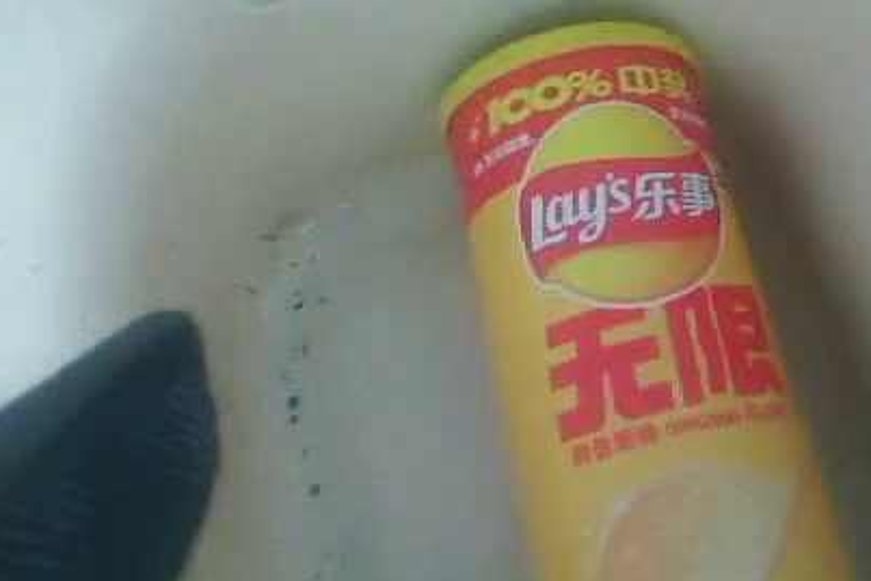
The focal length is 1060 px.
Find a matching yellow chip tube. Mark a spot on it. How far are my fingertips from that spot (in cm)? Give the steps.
Where the fingertips would meet: at (589, 442), depth ≈ 12.0 cm
Matching yellow chip tube: at (697, 573), depth ≈ 20.3 cm
Forward = object depth - fingertip depth = 20.3 - 12.0 = 8.3 cm
Right of the fingertips ≈ 2.1 cm
Down from the fingertips ≈ 4.7 cm
Distance = √(forward² + right² + down²) = √(8.3² + 2.1² + 4.7²) = 9.8 cm
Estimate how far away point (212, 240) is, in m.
0.277
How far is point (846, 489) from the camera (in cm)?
25.6
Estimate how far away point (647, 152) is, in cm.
24.4
